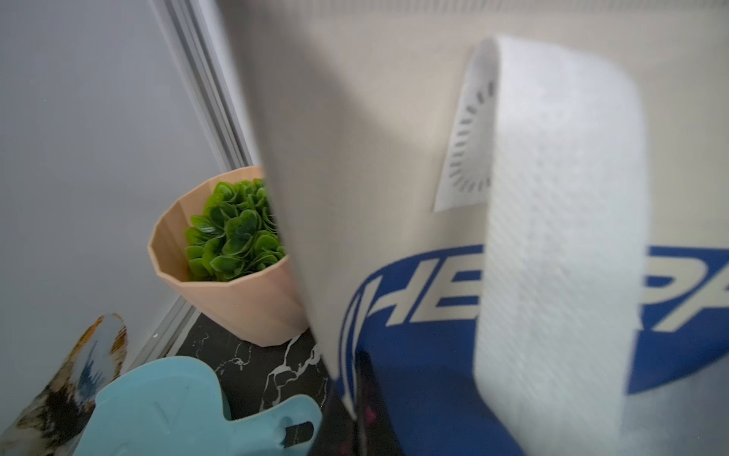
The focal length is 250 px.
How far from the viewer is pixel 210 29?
31.7cm

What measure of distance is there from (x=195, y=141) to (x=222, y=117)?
1.96 inches

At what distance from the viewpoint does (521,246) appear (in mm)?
57

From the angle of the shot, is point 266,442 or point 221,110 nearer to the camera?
point 266,442

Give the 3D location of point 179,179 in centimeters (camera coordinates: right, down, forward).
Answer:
(-23.0, -5.2, 33.1)

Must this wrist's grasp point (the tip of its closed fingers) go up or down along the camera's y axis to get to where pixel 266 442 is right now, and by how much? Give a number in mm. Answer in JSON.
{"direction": "down", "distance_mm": 95}

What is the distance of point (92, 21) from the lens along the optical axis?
23.7cm

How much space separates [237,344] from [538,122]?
285mm

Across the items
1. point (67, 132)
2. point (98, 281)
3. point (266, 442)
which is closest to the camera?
point (266, 442)

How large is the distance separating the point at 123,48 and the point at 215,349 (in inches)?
12.03

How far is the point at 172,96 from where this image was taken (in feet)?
1.048

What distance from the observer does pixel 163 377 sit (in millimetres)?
205

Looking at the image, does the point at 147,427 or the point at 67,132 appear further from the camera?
the point at 67,132

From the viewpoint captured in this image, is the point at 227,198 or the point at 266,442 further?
the point at 227,198

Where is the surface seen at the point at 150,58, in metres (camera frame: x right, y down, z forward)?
(-0.236, -0.176, 0.291)

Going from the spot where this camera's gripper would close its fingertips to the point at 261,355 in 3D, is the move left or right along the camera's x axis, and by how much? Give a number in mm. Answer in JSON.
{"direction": "left", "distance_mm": 90}

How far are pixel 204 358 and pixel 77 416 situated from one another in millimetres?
122

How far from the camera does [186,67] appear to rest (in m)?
0.322

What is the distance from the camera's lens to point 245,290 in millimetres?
171

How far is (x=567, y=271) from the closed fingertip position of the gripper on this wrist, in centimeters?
7.3

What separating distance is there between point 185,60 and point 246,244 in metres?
0.262

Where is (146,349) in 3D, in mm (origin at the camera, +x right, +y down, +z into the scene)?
(-235, 133, 285)

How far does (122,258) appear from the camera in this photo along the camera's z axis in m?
0.268

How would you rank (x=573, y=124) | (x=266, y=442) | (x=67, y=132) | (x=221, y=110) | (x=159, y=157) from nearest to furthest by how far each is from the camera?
1. (x=573, y=124)
2. (x=266, y=442)
3. (x=67, y=132)
4. (x=159, y=157)
5. (x=221, y=110)

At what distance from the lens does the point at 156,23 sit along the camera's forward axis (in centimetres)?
29.4

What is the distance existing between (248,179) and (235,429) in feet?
0.643

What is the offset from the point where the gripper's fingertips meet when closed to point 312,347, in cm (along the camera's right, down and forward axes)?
(-4.2, 5.8, 14.2)
